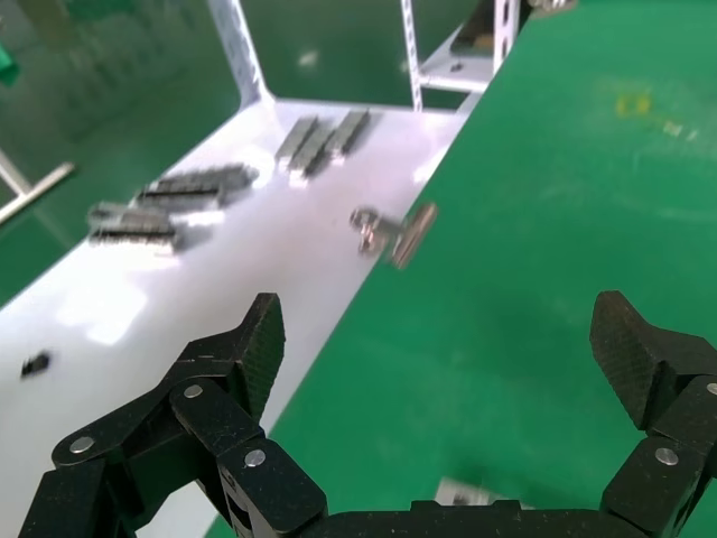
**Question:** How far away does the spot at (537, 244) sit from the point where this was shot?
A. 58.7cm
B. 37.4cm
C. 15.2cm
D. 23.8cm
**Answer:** B. 37.4cm

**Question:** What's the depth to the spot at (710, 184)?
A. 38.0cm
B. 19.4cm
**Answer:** A. 38.0cm

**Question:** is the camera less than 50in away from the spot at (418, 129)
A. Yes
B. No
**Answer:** A. Yes

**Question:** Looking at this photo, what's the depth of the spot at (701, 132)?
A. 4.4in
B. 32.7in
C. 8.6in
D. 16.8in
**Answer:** D. 16.8in

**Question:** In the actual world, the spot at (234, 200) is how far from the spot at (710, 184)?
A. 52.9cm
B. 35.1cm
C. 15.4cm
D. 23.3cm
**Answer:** A. 52.9cm

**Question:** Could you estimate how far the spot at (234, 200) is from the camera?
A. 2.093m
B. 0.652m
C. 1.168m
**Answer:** B. 0.652m

